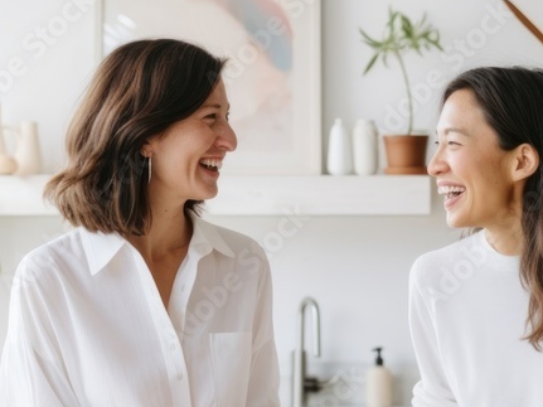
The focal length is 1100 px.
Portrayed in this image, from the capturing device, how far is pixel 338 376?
3553mm

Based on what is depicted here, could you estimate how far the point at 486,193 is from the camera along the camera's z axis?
180cm

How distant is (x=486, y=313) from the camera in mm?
1769

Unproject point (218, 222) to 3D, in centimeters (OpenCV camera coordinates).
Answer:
(-17, 6, 360)

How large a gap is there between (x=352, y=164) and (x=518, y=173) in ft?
5.56

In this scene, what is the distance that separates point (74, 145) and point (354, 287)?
1875 millimetres

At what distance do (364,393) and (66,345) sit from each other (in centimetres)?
193

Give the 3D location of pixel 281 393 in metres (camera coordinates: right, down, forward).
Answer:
(0.03, 0.61, 3.54)

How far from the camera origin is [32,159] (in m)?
3.53

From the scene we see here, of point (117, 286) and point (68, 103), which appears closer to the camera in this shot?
point (117, 286)

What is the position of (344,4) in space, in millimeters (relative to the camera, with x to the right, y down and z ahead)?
(238, -641, 3598)

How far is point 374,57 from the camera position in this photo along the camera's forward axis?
355cm

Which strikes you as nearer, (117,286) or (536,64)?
(117,286)

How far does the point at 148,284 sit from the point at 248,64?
74.3 inches

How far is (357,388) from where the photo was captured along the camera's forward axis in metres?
3.54

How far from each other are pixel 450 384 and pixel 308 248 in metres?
1.80

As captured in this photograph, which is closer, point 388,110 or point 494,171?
point 494,171

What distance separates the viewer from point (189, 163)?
5.97ft

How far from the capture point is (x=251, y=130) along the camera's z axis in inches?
140

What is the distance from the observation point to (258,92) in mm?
3557

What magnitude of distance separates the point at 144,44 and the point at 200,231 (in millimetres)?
320
